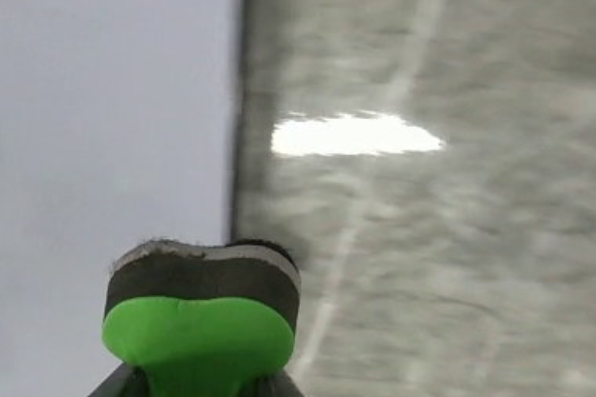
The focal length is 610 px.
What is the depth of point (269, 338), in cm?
11.4
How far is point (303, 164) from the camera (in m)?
0.264
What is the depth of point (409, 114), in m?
0.233
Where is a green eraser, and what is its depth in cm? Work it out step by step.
Location: (202, 318)
Edges: (110, 350), (280, 369)
Size in pixels = √((280 - 110)² + (369 - 350)²) = 171 px
True size ≈ 3.4 cm
Distance from the camera = focal length · true size / size in pixels = 610 · 3.4 / 171 = 12.1 cm
